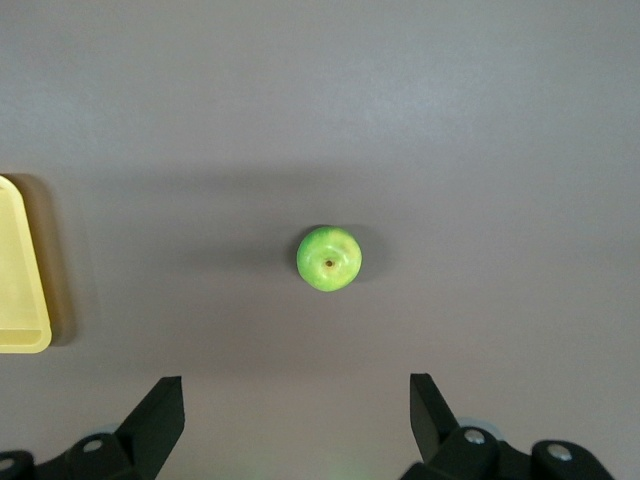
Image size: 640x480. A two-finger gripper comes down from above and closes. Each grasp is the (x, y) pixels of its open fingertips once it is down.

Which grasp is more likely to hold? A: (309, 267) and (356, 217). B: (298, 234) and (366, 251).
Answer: B

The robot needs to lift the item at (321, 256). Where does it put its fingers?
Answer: [[293, 252], [364, 260]]

